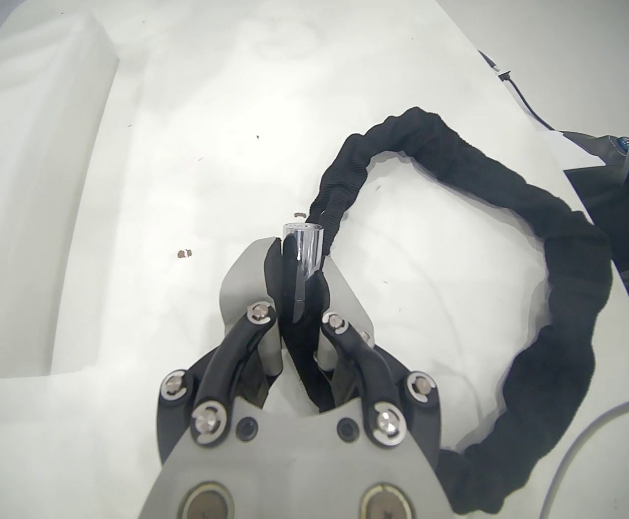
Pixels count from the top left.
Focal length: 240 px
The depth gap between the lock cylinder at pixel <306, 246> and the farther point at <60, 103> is 4 centimetres.
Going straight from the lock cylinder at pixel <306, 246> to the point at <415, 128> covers 12 centimetres.
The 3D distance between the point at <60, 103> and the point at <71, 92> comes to 2 centimetres.
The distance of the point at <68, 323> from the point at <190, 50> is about 26 centimetres.
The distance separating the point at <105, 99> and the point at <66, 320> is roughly 20 centimetres.
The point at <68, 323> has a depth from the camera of 14 centimetres.
